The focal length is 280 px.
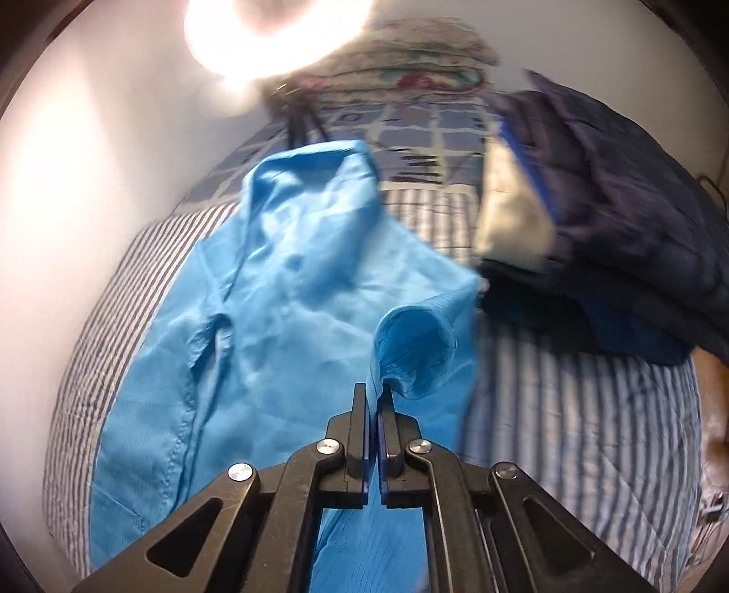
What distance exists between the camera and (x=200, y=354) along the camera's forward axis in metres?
0.227

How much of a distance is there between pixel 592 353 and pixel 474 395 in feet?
0.414

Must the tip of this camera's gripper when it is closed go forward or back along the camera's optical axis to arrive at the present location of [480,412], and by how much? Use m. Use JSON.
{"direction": "forward", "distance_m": 0.060}

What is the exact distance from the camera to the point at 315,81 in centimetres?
64.9

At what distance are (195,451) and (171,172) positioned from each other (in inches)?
26.52

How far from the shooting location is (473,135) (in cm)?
48.6

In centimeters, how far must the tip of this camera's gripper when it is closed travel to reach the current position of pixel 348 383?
8.7

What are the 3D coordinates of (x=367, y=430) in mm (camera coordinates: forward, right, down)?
(91, 1, 38)

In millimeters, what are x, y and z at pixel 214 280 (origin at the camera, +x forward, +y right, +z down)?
(292, -177, -45)

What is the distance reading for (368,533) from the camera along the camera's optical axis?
154 millimetres

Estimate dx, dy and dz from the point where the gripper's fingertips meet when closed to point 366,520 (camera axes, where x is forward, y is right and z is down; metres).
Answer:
(0.030, -0.001, 0.104)

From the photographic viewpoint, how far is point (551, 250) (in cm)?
13.7

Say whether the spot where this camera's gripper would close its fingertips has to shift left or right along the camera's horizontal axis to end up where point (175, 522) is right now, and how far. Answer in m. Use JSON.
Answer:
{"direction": "left", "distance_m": 0.047}

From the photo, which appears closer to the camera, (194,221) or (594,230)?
(594,230)

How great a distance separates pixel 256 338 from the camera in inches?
9.43

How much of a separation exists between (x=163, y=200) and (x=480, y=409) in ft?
2.485

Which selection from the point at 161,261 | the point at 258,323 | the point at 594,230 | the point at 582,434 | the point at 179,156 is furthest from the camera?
the point at 179,156

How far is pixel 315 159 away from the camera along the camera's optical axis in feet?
1.088

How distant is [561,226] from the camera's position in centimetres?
13.3

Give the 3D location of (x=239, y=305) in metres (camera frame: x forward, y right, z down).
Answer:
(0.266, -0.130, -0.014)

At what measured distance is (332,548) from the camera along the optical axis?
14.9 centimetres

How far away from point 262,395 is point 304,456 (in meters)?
0.157

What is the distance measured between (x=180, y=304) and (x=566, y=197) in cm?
38.2

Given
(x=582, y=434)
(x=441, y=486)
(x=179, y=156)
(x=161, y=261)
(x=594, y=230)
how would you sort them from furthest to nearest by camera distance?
(x=179, y=156)
(x=161, y=261)
(x=582, y=434)
(x=594, y=230)
(x=441, y=486)

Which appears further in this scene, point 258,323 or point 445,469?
point 258,323

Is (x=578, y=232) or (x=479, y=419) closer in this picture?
(x=578, y=232)

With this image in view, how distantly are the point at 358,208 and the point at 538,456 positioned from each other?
28.2 cm
